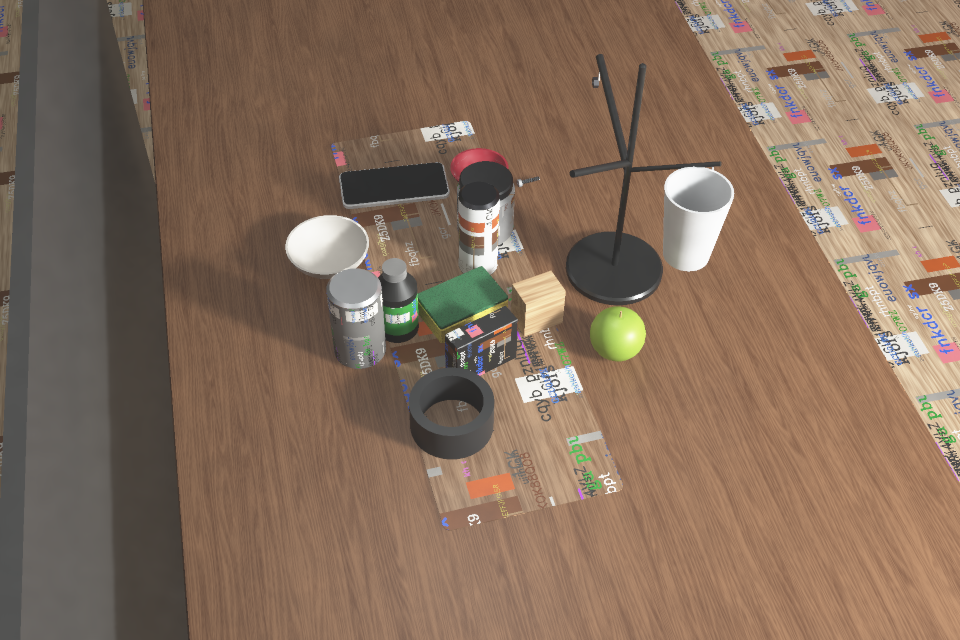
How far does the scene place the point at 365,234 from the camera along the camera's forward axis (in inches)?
62.34

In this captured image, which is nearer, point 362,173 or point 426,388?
point 426,388

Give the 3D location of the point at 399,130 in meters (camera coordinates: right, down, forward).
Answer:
(-0.123, -0.289, 1.781)

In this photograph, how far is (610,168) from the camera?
4.648ft

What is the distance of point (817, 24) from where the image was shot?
3.131 m

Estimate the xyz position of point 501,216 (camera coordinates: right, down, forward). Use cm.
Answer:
(2.9, -14.0, 157.3)

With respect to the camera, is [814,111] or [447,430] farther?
[814,111]

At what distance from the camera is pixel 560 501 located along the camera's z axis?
134.7cm

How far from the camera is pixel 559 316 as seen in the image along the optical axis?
1.514 m

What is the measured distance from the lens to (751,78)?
2973mm

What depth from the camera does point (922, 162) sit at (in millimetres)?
2767

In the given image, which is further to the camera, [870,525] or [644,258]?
[644,258]

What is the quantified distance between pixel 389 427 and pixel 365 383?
7.5 centimetres

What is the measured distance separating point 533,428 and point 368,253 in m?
0.366

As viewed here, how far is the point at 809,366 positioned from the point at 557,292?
33.5cm

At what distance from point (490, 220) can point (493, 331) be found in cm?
16.2

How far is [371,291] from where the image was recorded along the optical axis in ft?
4.578

